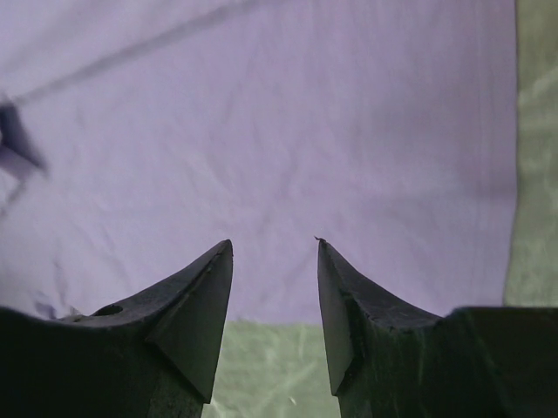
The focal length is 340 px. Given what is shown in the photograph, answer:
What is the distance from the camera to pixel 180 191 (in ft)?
0.944

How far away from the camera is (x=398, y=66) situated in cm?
21.0

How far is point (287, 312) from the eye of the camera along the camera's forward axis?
285 mm

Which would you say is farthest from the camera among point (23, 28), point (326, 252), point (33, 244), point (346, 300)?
point (33, 244)

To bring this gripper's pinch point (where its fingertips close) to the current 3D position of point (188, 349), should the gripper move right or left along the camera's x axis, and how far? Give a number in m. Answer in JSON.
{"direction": "left", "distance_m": 0.019}

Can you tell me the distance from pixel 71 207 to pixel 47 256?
7.8 cm

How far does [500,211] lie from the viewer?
213mm

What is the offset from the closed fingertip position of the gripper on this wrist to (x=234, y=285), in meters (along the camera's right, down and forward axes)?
(-0.039, 0.049, 0.146)

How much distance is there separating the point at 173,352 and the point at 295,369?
252 mm

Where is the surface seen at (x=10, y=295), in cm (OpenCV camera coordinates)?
(-33.4, 10.7, 41.1)

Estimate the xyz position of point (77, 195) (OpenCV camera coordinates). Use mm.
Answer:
(-202, -11, 329)

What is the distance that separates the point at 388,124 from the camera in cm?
22.1

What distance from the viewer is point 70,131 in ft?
1.015

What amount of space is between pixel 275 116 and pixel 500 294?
0.195 metres

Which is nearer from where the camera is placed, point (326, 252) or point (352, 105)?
point (326, 252)

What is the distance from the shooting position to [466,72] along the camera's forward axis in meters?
0.199

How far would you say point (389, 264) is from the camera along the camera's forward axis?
24.5 centimetres

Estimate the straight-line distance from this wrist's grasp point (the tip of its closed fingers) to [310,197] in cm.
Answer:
10.8

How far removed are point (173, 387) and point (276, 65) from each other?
210 mm

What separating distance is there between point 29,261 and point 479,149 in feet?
1.488

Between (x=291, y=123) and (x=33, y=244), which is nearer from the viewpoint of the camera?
(x=291, y=123)

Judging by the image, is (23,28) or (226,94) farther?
(23,28)

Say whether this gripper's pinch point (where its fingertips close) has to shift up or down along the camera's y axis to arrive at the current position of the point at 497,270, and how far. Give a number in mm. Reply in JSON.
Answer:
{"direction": "down", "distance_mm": 23}

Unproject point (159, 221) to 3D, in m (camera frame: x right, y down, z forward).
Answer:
(-0.113, 0.013, 0.304)

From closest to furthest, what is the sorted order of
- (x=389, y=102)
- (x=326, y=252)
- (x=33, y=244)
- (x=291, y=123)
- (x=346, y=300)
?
1. (x=346, y=300)
2. (x=326, y=252)
3. (x=389, y=102)
4. (x=291, y=123)
5. (x=33, y=244)

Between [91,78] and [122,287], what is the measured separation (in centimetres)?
19.8

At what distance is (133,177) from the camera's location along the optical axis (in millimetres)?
300
